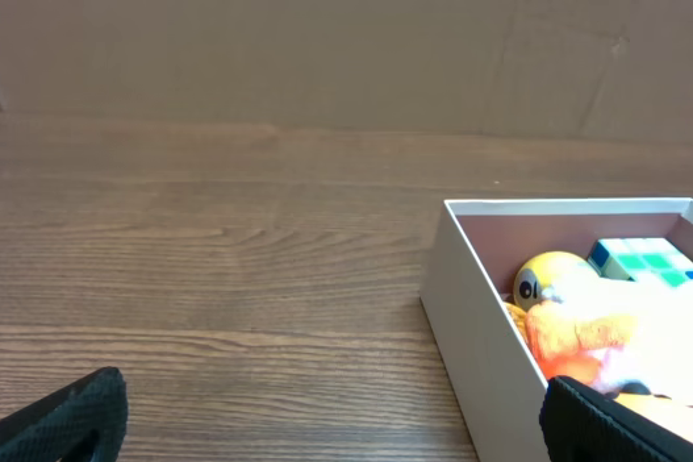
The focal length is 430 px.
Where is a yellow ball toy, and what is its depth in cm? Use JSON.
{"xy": [550, 265], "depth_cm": 29.8}
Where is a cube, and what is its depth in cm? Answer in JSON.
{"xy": [646, 261], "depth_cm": 30.4}
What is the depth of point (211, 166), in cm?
49.5
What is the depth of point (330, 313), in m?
0.323
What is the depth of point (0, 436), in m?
0.063
